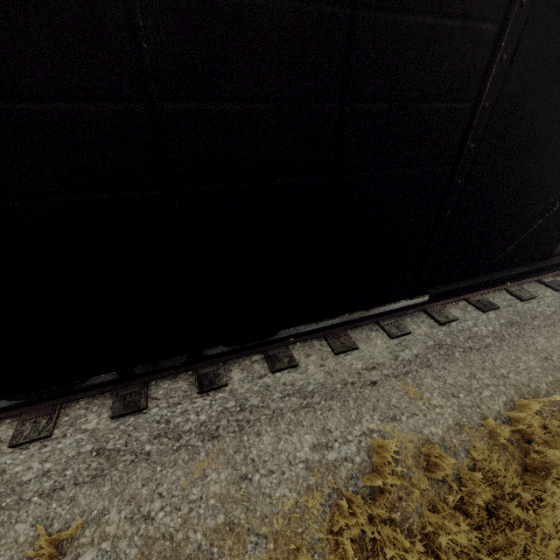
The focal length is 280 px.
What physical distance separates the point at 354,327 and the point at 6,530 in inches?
185

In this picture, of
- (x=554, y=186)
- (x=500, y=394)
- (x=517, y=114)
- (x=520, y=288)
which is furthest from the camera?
(x=520, y=288)

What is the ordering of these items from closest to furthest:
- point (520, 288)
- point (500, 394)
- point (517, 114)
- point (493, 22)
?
point (493, 22), point (517, 114), point (500, 394), point (520, 288)

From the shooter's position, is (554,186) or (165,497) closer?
(165,497)

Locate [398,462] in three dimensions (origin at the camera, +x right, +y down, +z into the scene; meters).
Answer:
(1.40, 2.16, 3.31)

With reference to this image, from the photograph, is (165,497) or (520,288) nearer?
(165,497)

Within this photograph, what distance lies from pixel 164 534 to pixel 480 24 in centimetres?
513

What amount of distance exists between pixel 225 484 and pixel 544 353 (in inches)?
209

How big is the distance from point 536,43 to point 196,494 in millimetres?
5218

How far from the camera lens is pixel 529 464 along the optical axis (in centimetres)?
355

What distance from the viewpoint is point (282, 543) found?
278 cm

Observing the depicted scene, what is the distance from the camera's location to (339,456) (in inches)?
129

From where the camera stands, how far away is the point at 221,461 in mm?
3217

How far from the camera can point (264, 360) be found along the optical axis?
4.23 m

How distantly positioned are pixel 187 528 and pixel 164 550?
0.78ft

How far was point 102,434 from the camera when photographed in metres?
3.31

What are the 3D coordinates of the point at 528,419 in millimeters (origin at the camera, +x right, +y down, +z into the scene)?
(3194, 1797, 3605)

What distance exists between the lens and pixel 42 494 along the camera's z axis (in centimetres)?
292

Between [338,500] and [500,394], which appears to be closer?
[338,500]

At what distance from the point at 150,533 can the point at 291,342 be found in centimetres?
268

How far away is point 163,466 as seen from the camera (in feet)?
10.4

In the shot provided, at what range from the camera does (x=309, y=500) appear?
2916 millimetres

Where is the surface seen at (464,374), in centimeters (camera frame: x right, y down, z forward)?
(280, 143, 426)
